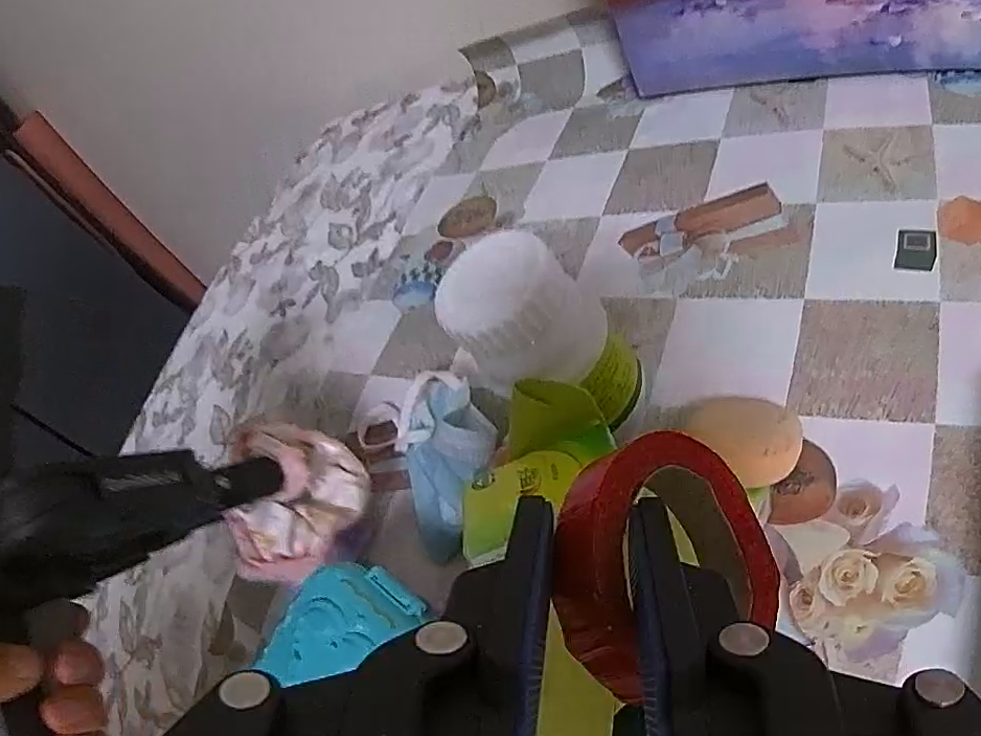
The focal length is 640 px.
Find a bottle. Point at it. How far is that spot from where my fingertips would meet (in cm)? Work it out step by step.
Where the fingertips would meet: at (586, 522), depth ≈ 12.9 cm
Bottle: at (504, 304), depth ≈ 22.9 cm
Forward = object depth - fingertip depth = 22.9 - 12.9 = 10.0 cm
Right of the fingertips ≈ -2.8 cm
Down from the fingertips ≈ -5.1 cm
Total distance = √(forward² + right² + down²) = √(10.0² + (-2.8)² + (-5.1)²) = 11.6 cm
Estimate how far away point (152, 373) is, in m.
1.293
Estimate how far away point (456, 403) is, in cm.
31.6
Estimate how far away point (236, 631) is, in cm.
33.5
